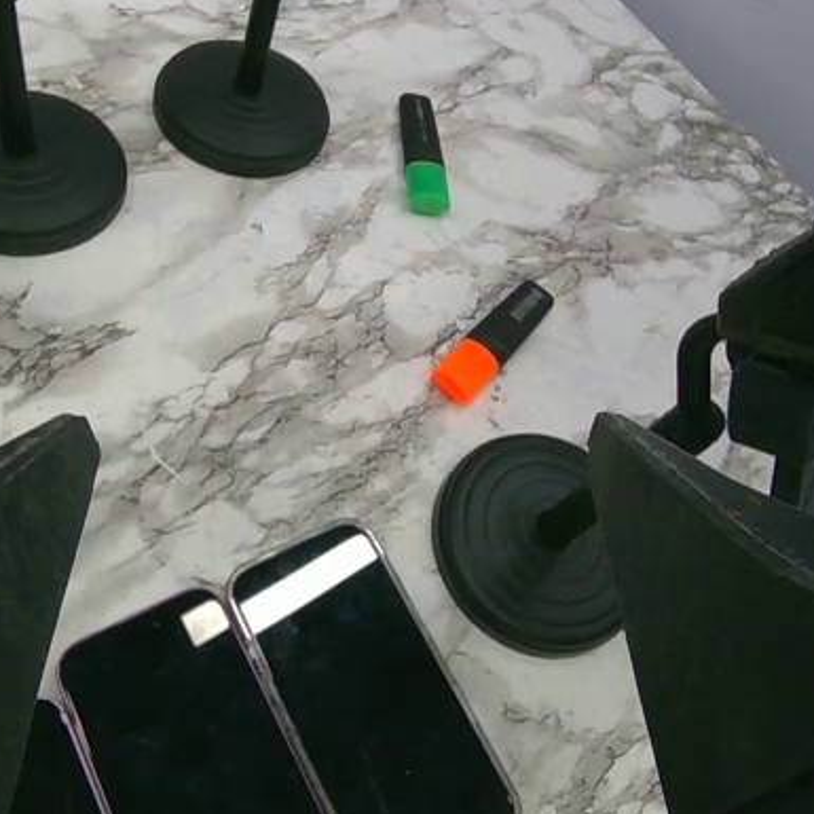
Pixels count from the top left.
In this shot, the vertical image direction of the orange marker near (472, 362) with respect to the green marker near (426, 172) is down.
Pushing the orange marker near (472, 362) to the dark phone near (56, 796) moves it, in depth from the camera, closer
direction to move the dark phone to reach the orange marker near (472, 362), left or right: right
the green marker near (426, 172) is the destination; in depth from the camera, the dark phone goes farther
Horizontal side of the green marker near (426, 172) where the fingertips appear: left
The vertical direction in the picture that takes the dark phone to the orange marker near (472, 362) is up.
